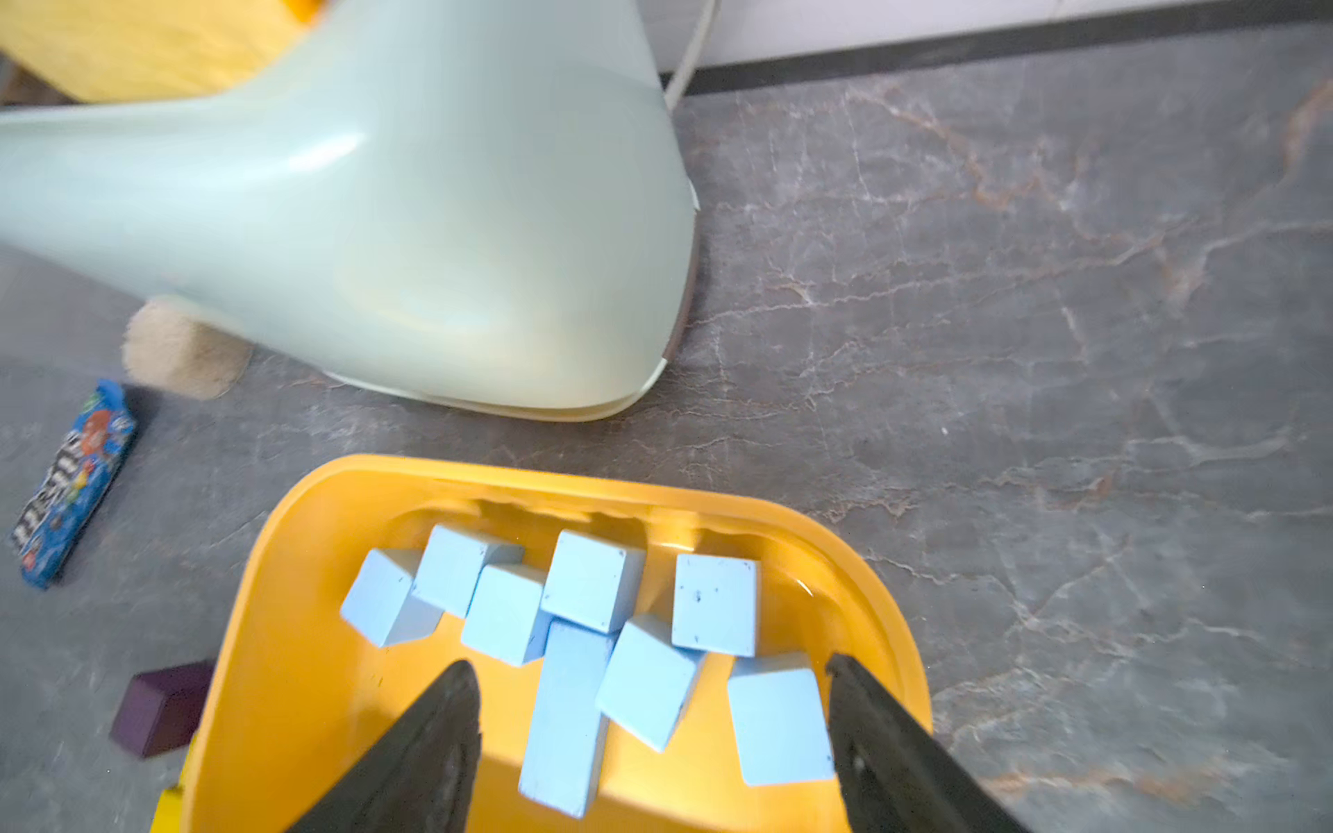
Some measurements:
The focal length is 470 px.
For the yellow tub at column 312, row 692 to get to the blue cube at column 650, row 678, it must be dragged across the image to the right.
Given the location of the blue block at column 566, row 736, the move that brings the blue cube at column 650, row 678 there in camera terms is 33 millimeters left, 30 millimeters down and 16 millimeters forward.
